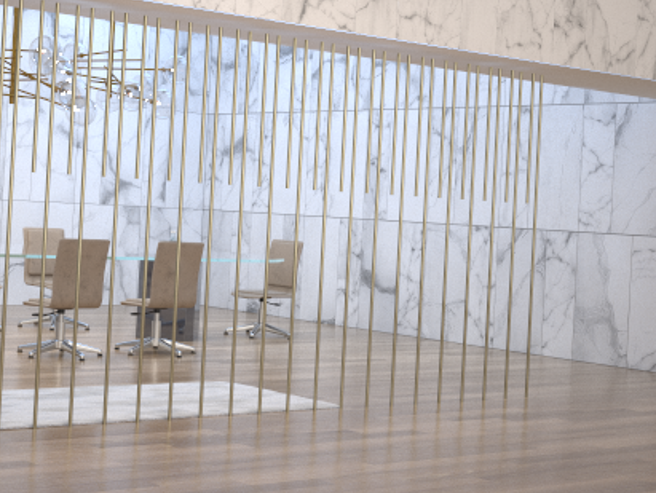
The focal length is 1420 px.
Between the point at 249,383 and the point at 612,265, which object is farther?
the point at 612,265

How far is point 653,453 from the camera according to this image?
8661 mm

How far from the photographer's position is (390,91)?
16.0 metres

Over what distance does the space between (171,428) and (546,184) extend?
696 cm

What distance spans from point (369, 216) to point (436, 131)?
4.47ft

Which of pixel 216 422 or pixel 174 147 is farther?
pixel 174 147

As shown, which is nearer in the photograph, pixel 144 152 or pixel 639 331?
pixel 639 331

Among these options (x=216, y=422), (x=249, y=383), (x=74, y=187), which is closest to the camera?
(x=216, y=422)

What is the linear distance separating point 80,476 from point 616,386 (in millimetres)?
6364

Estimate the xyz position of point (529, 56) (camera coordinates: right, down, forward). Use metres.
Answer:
(1.45, -1.38, 10.38)

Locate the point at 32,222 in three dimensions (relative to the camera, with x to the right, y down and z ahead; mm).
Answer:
(-3543, -283, 16768)

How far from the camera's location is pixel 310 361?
12.5 metres

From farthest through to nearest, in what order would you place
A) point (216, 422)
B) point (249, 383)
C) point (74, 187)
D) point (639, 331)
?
1. point (74, 187)
2. point (639, 331)
3. point (249, 383)
4. point (216, 422)

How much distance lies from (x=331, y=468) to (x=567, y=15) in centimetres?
464

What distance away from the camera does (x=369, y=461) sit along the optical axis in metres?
7.73

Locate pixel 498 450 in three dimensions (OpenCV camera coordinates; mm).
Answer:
(978, 1178, 8392)

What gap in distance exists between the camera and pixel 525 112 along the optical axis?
1459cm

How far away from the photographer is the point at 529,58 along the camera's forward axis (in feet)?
34.1

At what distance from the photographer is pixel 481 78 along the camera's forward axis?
15.0 m

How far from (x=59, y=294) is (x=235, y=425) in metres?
3.29

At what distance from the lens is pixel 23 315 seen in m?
15.4

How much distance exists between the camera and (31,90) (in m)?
16.6

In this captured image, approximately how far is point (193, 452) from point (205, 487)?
36.4 inches
